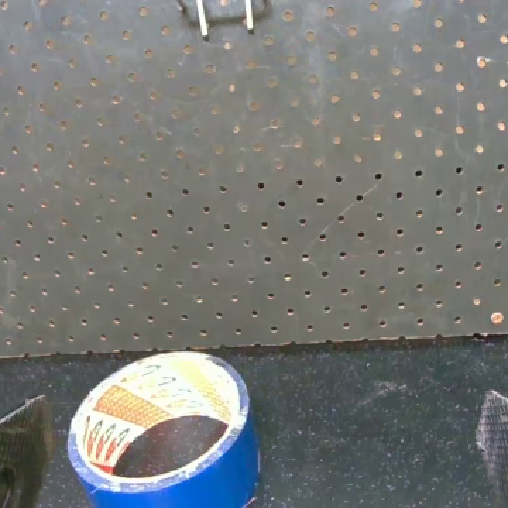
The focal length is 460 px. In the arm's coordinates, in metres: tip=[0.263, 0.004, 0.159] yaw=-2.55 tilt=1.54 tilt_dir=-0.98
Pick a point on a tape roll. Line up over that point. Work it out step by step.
Tape roll: at (162, 449)
Where the gripper would land: below the picture
Error right in the picture ≈ -0.079 m
Error up in the picture ≈ 0.107 m
Picture right, in the arm's axes = (cos(yaw), sin(yaw)) = (cos(-2.55), sin(-2.55)) = (-0.830, -0.558)
Picture up, in the arm's axes = (-sin(yaw), cos(yaw)) = (0.558, -0.830)
Move = error right × picture right + error up × picture up = -0.079 × (-0.830, -0.558) + 0.107 × (0.558, -0.830) = (0.125, -0.045) m
Goal = tip + move = (0.263, 0.004) + (0.125, -0.045) = (0.388, -0.041) m
Distance to move = √(0.125² + (-0.045)²) = 0.133 m
Lined up already (within 0.02 m)? 0.133 ≥ 0.02, so no
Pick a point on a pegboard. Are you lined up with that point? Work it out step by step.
Pegboard: at (404, 168)
Where the gripper would land: below the picture
Error right in the picture ≈ 0.083 m
Error up in the picture ≈ 0.217 m
Picture right, in the arm's axes = (cos(yaw), sin(yaw)) = (cos(-2.55), sin(-2.55)) = (-0.830, -0.558)
Picture up, in the arm's axes = (-sin(yaw), cos(yaw)) = (0.558, -0.830)
Move = error right × picture right + error up × picture up = 0.083 × (-0.830, -0.558) + 0.217 × (0.558, -0.830) = (0.052, -0.226) m
Goal = tip + move = (0.263, 0.004) + (0.052, -0.226) = (0.315, -0.222) m
Distance to move = √(0.052² + (-0.226)²) = 0.232 m
Lined up (within 0.02 m)? 0.232 ≥ 0.02, so no
